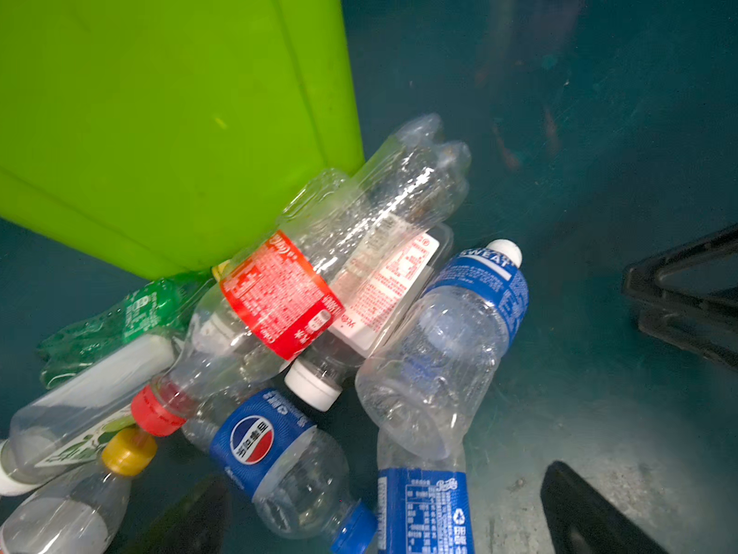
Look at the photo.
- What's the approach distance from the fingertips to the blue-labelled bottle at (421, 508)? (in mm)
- About 41 mm
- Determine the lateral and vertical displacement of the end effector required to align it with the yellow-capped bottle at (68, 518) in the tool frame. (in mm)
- 199 mm to the left, 118 mm down
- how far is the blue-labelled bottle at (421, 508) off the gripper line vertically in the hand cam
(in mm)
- 80 mm down
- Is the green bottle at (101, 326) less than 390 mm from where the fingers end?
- Yep
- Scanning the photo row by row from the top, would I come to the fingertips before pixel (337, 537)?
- Yep
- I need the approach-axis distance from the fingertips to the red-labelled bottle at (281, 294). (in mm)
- About 85 mm
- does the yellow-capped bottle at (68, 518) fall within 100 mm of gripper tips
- Nope
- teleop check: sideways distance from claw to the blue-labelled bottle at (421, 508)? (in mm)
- 24 mm to the right
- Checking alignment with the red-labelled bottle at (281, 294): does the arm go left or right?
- Left
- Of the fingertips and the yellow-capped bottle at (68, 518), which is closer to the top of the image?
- The fingertips
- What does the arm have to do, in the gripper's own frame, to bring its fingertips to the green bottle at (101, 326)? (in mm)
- 217 mm to the left, 37 mm down, 151 mm forward
